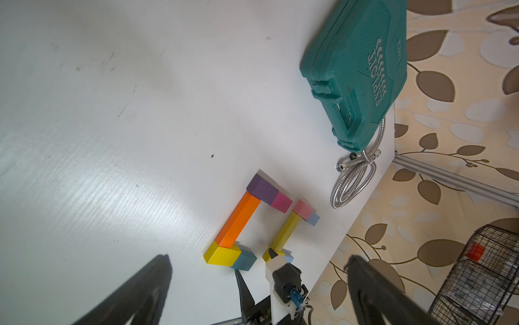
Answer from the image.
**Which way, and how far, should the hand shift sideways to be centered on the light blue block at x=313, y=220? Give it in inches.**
5.5 in right

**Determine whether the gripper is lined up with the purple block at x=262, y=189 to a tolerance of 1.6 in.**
no

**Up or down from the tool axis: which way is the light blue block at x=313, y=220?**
down

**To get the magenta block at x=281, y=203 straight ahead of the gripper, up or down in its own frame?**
down

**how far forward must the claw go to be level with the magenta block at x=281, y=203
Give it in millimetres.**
roughly 207 mm

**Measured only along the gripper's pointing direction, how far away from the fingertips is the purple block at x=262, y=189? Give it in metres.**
roughly 0.178 m

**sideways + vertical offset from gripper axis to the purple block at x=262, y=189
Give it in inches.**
0.2 in right, 3.2 in down

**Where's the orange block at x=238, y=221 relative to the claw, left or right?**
left

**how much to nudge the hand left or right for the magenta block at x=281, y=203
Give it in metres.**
0.043 m right

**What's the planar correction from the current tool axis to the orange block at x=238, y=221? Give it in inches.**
1.3 in left, 4.6 in down

